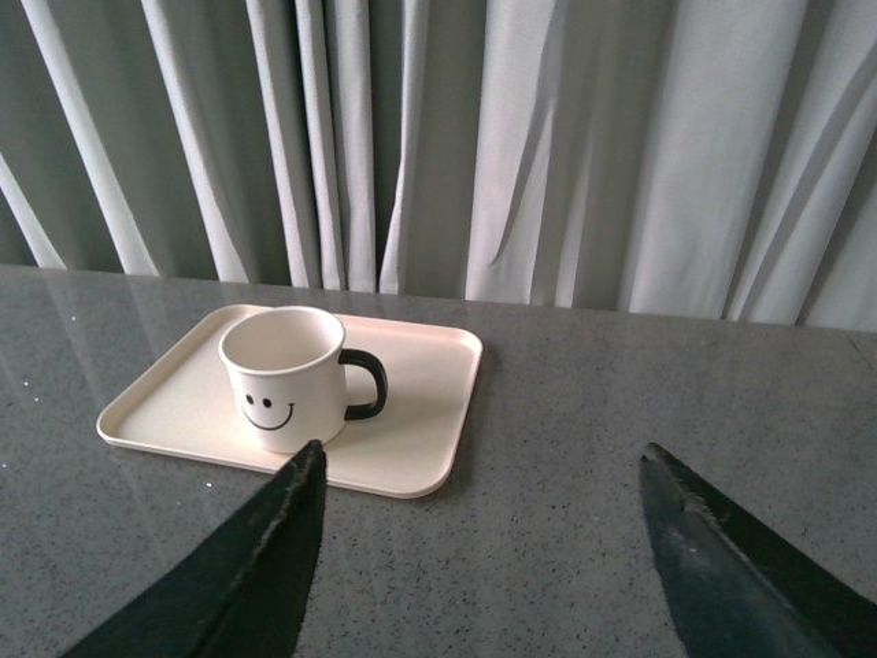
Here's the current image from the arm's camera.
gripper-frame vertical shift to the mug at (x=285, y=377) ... Down by 14.6 cm
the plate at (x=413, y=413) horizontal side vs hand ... Left
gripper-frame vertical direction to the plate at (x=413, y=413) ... Down
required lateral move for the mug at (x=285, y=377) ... Left
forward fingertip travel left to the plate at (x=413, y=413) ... 30.1 cm
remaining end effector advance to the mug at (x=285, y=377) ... 23.7 cm
